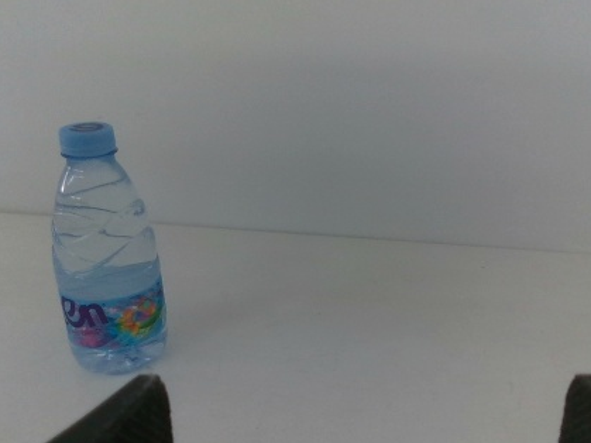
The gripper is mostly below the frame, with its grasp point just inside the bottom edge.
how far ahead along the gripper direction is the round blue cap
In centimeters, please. The round blue cap: 28.0 cm.
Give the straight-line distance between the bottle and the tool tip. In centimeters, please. I estimate 31.9 cm.
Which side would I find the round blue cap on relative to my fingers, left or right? Looks like left.
